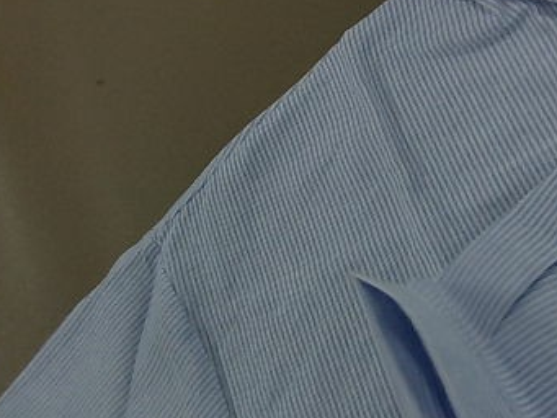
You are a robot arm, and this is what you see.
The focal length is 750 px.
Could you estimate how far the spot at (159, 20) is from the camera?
It's roughly 39.6 cm from the lens.
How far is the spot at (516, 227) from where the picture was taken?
I'd estimate 28.1 cm.
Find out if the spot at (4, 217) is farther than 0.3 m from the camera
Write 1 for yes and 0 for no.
1
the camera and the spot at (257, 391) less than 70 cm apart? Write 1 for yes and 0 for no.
1
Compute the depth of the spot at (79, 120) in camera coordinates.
Somewhere near 40.9 cm.
